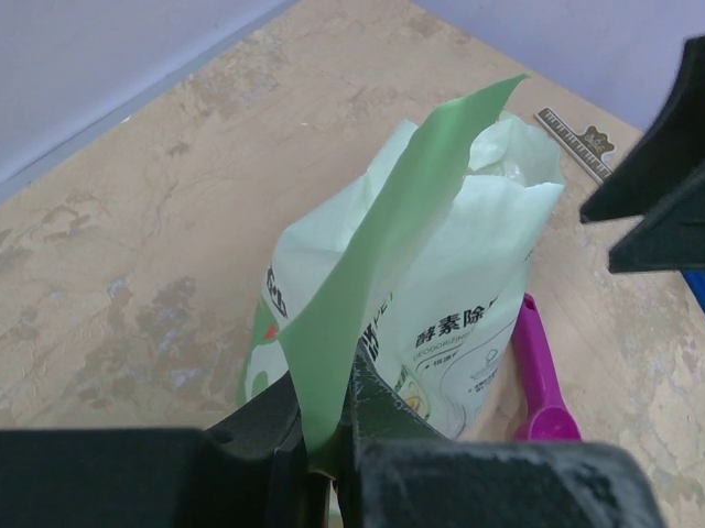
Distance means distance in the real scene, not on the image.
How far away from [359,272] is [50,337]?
0.38m

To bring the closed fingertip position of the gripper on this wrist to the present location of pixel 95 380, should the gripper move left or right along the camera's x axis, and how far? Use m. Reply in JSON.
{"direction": "left", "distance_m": 0.197}

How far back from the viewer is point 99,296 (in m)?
0.40

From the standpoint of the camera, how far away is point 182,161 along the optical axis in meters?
0.48

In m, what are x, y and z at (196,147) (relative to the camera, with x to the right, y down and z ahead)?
(-0.161, -0.120, 0.492)

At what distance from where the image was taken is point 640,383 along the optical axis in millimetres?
428

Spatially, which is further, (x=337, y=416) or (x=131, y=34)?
(x=131, y=34)

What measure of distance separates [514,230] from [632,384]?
1.026ft

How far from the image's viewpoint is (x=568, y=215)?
51.4 centimetres

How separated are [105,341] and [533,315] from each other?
1.196 ft

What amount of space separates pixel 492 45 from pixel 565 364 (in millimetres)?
455

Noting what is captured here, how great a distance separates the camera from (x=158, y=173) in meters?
0.47

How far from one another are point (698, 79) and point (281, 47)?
0.46 meters

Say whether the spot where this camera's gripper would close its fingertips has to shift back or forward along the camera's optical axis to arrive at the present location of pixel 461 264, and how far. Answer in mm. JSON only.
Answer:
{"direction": "forward", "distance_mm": 59}

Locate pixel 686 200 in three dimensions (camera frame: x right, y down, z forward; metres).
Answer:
(0.149, -0.028, 0.206)

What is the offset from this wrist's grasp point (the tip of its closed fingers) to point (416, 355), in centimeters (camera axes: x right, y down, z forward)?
(3.4, 1.6, 6.7)

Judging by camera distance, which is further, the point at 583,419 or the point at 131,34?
the point at 131,34

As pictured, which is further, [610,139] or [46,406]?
[610,139]

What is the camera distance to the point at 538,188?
20.7 centimetres

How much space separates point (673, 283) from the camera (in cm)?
48.9

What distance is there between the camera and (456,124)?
126 mm

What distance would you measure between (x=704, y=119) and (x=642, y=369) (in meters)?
0.26

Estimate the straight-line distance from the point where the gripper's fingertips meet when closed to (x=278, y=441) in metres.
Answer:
0.08

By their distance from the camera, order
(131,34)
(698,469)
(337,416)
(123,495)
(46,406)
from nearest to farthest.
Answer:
1. (123,495)
2. (337,416)
3. (46,406)
4. (698,469)
5. (131,34)

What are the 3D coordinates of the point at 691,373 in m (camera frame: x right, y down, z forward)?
(0.324, 0.105, 0.439)

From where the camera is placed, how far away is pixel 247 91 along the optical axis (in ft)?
1.77

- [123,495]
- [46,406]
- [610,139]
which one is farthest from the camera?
[610,139]
